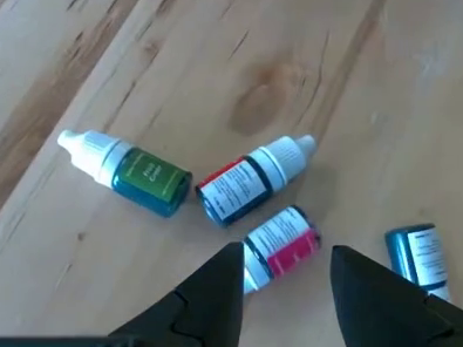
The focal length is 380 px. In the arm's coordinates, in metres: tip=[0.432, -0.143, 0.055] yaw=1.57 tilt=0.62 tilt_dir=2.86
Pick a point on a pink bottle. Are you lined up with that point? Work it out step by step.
Pink bottle: at (277, 244)
Spot straight below the gripper: (276, 268)
Offset right in the picture ≈ 0.000 m
Offset up in the picture ≈ 0.008 m
Picture right, in the arm's axes = (cos(yaw), sin(yaw)) = (cos(1.57), sin(1.57)) = (0.001, 1.000)
Picture up, in the arm's axes = (-sin(yaw), cos(yaw)) = (-1.000, 0.001)
Move = offset right · picture right + offset up · picture up = 0.000 · (0.001, 1.000) + 0.008 · (-1.000, 0.001) = (-0.008, 0.000) m
Goal = tip + move = (0.432, -0.143) + (-0.008, 0.000) = (0.424, -0.143) m
Length of the move = √((-0.008)² + 0.000²) = 0.008 m
Lined up (within 0.02 m)? 0.008 < 0.02, so yes
